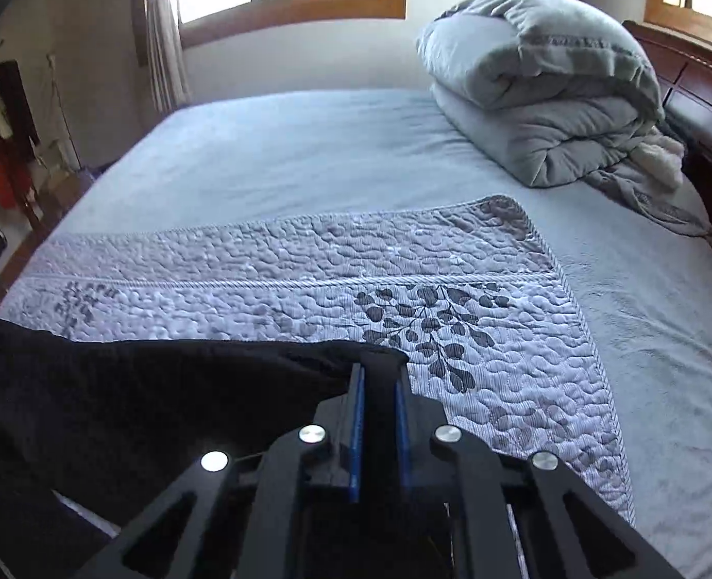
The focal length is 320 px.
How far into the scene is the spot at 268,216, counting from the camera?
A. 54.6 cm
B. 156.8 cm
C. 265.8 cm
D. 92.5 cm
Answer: A.
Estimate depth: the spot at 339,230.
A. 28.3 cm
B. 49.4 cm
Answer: B.
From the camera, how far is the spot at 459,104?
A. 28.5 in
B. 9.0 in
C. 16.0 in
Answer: A.
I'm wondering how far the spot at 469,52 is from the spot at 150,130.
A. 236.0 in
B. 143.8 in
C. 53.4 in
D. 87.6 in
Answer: D.
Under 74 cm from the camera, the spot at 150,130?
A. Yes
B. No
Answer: B.
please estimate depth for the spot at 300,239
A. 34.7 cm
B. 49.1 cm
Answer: B.
